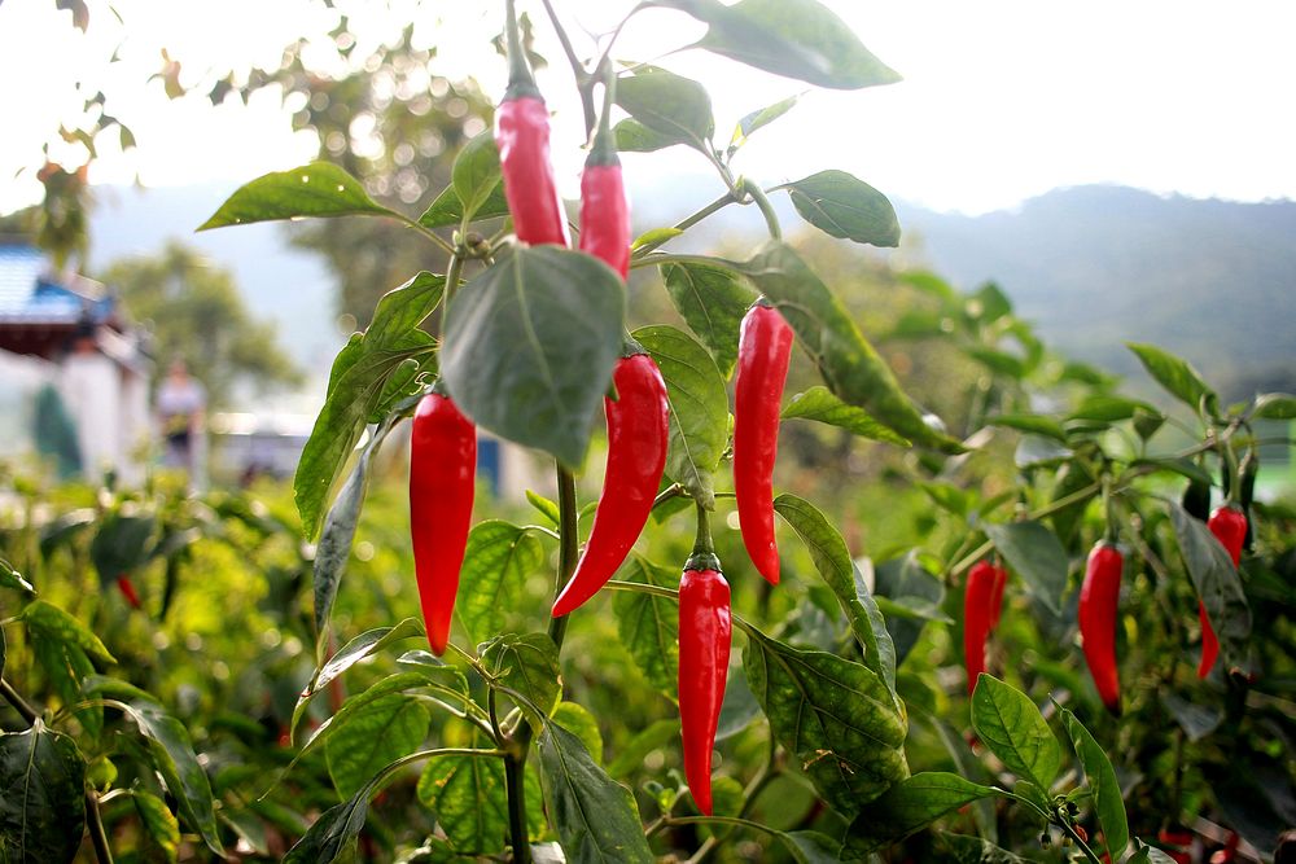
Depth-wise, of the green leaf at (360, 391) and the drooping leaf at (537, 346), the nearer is the drooping leaf.
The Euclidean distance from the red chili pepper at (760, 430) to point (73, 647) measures 297mm.
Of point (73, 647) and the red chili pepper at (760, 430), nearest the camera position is the red chili pepper at (760, 430).
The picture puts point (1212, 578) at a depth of 527mm.
